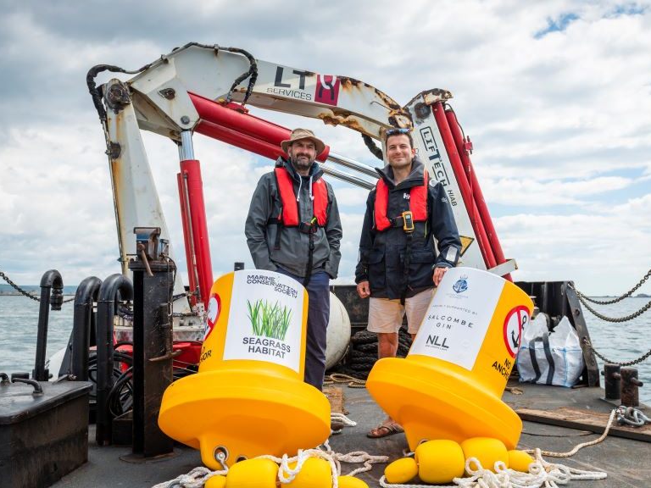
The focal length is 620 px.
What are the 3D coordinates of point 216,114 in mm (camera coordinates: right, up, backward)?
(-1052, 1251, -5987)

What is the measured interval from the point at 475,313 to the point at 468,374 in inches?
13.1

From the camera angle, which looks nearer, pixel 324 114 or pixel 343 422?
pixel 343 422

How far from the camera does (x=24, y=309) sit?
55.3m

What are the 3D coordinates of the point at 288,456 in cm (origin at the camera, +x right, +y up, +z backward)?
(-17, -101, -293)

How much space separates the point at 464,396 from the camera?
2.99m

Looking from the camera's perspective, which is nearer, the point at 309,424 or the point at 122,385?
the point at 309,424

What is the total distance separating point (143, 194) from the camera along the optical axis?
17.7ft

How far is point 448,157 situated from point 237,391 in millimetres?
4799

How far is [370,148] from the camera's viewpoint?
23.1 feet

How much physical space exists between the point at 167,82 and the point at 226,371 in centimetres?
374

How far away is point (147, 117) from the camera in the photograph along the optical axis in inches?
232

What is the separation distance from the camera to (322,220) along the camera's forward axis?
3.84m

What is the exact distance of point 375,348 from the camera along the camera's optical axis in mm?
6537

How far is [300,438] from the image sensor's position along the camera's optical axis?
113 inches

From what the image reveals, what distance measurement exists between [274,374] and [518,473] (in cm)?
124

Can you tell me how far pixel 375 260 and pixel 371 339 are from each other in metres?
2.88

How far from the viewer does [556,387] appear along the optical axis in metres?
5.82

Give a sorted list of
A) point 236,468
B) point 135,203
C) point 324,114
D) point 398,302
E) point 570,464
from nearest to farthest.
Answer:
point 236,468
point 570,464
point 398,302
point 135,203
point 324,114

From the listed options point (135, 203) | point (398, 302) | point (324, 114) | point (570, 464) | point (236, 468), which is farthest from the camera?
point (324, 114)

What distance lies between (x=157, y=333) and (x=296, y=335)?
0.88 metres

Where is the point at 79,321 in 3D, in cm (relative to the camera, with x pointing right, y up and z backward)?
(-148, -47, -374)
